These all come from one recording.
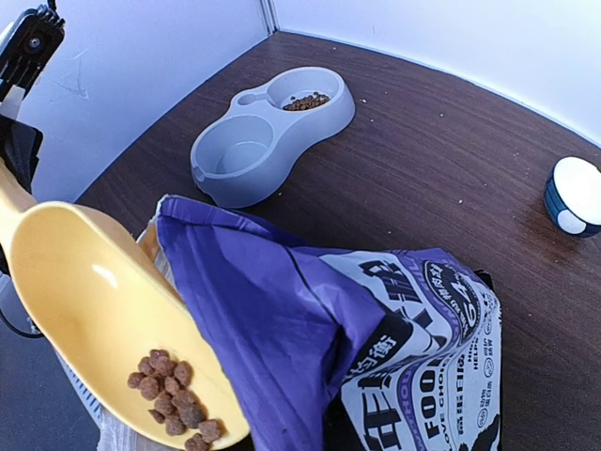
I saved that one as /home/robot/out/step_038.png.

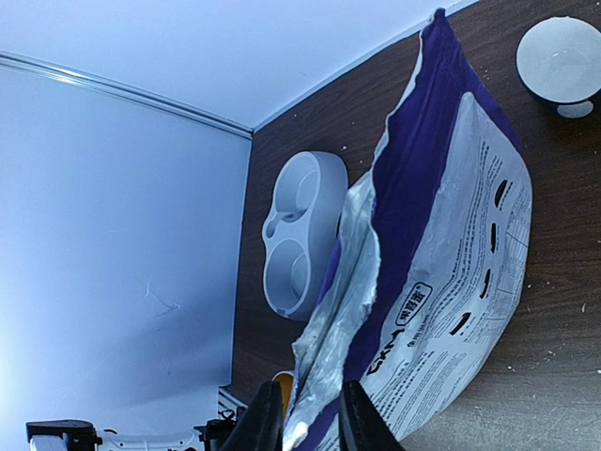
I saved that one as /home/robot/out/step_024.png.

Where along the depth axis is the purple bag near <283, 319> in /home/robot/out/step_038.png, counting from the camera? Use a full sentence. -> The photo places the purple bag near <283, 319> in /home/robot/out/step_038.png at a depth of 0.086 m.
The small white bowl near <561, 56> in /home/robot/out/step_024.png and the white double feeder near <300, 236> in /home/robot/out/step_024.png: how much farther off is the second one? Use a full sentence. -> The front-to-back separation from the small white bowl near <561, 56> in /home/robot/out/step_024.png back to the white double feeder near <300, 236> in /home/robot/out/step_024.png is 0.276 m.
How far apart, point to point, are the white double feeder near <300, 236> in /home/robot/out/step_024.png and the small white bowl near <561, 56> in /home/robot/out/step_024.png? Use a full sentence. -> From the white double feeder near <300, 236> in /home/robot/out/step_024.png to the small white bowl near <561, 56> in /home/robot/out/step_024.png it is 0.456 m.
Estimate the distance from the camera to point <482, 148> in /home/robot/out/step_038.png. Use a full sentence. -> In camera coordinates, point <482, 148> in /home/robot/out/step_038.png has a depth of 0.439 m.
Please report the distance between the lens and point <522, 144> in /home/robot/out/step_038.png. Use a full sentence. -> The camera depth at point <522, 144> in /home/robot/out/step_038.png is 0.434 m.
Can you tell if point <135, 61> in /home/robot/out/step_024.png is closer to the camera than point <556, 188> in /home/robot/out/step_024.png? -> no
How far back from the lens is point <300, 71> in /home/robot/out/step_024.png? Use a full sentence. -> From the look of it, point <300, 71> in /home/robot/out/step_024.png is 0.646 m from the camera.
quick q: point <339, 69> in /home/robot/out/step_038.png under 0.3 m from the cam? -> no
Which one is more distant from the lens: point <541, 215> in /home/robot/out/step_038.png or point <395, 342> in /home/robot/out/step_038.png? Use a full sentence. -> Of point <541, 215> in /home/robot/out/step_038.png and point <395, 342> in /home/robot/out/step_038.png, the camera is farther from point <541, 215> in /home/robot/out/step_038.png.
